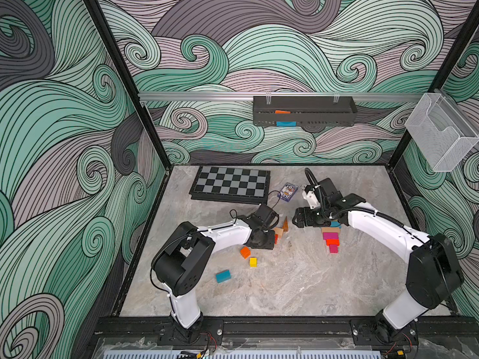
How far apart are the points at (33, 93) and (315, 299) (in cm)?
98.4
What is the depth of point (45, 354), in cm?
59.3
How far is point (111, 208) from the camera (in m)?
0.842
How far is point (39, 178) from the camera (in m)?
0.579
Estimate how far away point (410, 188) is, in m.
1.121
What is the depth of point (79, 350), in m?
0.699
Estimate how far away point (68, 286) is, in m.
0.659
